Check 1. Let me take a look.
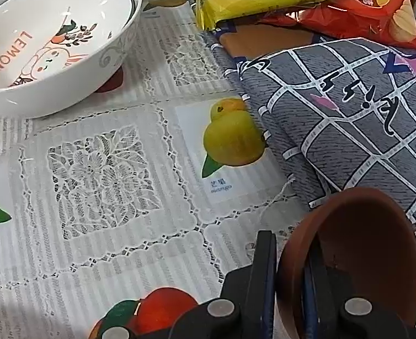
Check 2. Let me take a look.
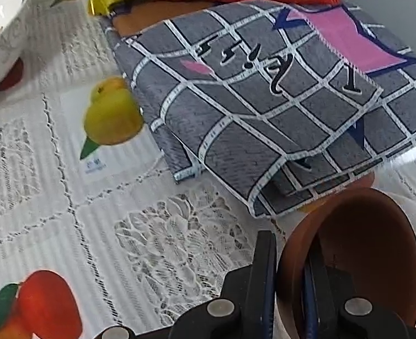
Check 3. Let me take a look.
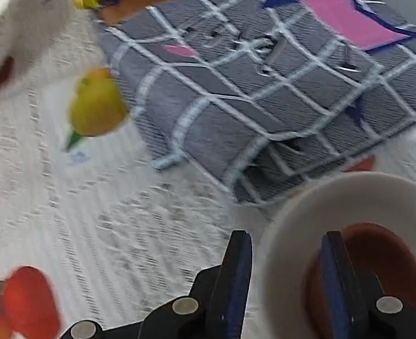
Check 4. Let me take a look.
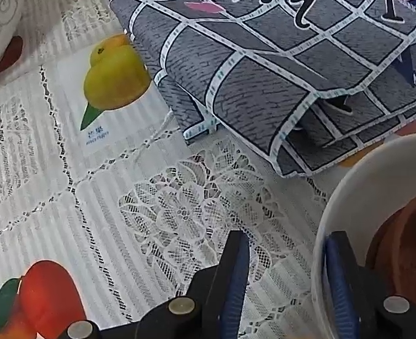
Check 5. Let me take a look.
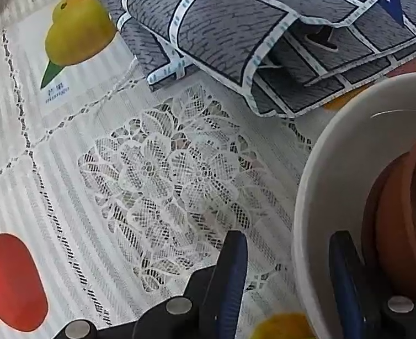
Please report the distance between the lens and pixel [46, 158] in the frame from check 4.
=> About 21.4cm.
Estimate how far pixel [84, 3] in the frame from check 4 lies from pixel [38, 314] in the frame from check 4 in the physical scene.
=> About 26.8cm.
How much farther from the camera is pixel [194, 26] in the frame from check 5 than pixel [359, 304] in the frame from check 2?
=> 5.0cm.
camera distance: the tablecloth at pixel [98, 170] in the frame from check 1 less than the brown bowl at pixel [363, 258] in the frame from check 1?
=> No.
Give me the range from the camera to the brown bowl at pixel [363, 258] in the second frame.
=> About 12.3cm.
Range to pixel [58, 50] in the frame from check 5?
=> About 19.9cm.
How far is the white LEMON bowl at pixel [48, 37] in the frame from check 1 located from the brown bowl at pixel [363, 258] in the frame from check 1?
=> About 36.0cm.
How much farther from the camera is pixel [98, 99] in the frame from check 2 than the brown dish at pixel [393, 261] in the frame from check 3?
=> 12.4cm.
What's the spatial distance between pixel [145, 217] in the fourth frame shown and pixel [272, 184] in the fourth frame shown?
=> About 7.3cm.
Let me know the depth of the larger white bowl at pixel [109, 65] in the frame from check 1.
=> About 25.7cm.
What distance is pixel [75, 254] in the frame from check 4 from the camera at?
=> About 18.4cm.
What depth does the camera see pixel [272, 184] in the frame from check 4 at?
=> About 18.3cm.
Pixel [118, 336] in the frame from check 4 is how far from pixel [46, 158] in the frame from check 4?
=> About 16.9cm.
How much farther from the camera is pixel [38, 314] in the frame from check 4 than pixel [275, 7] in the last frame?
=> 6.0cm.
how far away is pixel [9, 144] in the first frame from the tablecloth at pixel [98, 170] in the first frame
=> About 9.7cm.
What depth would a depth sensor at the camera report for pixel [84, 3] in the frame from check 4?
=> About 28.8cm.
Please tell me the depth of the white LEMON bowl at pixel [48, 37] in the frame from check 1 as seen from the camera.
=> About 32.4cm.
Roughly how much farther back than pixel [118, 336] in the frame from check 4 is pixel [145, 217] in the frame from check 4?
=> About 11.0cm.
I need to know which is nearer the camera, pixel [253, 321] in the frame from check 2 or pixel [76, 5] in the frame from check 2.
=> Pixel [253, 321] in the frame from check 2.
